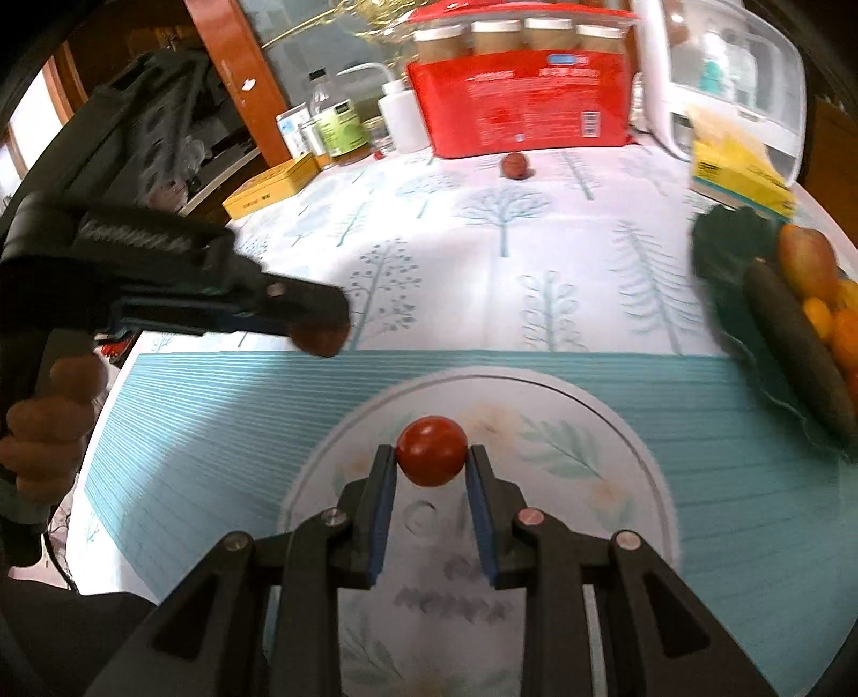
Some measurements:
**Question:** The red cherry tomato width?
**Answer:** 2.6 centimeters

